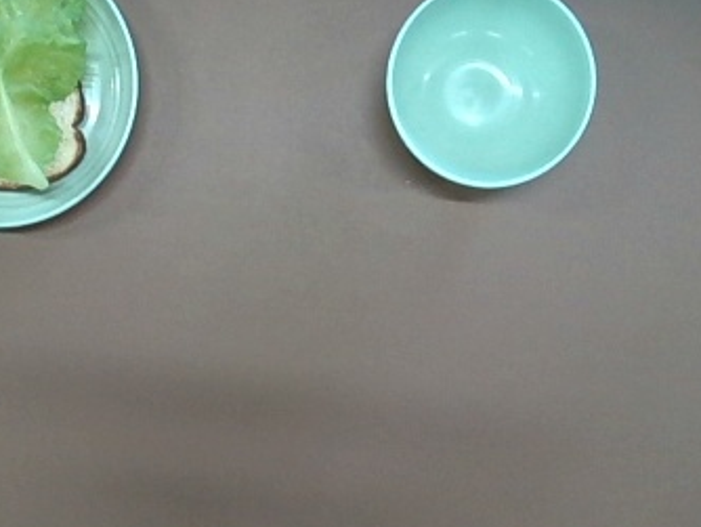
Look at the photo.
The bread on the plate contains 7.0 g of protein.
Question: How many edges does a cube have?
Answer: Twelve edges

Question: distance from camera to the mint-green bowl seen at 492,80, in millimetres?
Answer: Roughly 581 millimeters.

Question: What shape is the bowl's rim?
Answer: Round

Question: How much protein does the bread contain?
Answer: The bread contains 7.0 g of protein.

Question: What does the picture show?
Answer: An empty mint-green bowl and part of a plate holding bread and lettuce sit on a plain grey-brown surface.

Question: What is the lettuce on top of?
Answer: A slice of bread

